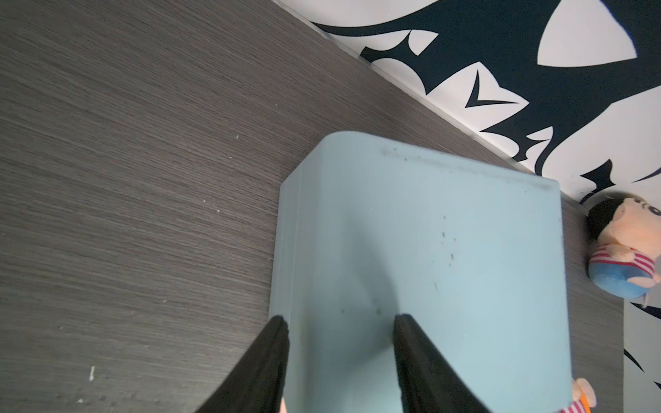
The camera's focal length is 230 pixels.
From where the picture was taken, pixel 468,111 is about 363 mm away.
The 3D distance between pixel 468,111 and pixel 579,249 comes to 375 mm.
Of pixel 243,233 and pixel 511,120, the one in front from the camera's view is pixel 243,233.
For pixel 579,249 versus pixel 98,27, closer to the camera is pixel 98,27.
